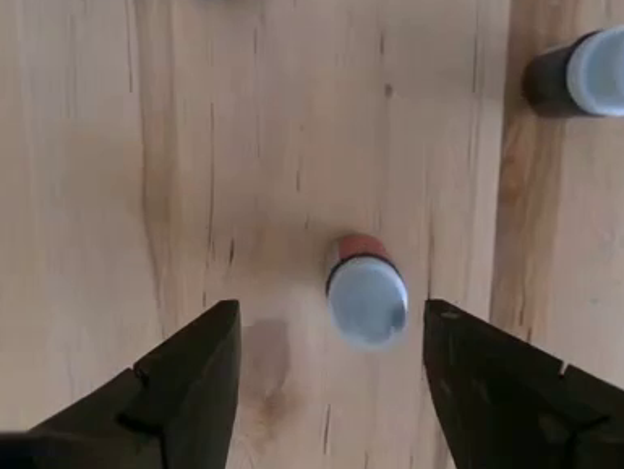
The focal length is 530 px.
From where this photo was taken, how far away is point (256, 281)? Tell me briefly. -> Depth: 15.1 cm.
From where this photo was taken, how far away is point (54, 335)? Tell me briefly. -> Depth: 15.5 cm.
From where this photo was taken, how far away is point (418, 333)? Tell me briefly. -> Depth: 15.3 cm.
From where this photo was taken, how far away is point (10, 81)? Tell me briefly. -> Depth: 14.2 cm.
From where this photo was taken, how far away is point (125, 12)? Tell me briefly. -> Depth: 13.8 cm.
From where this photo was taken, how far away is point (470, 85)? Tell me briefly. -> Depth: 14.0 cm.
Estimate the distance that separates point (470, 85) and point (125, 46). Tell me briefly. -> Approximately 9.3 cm.
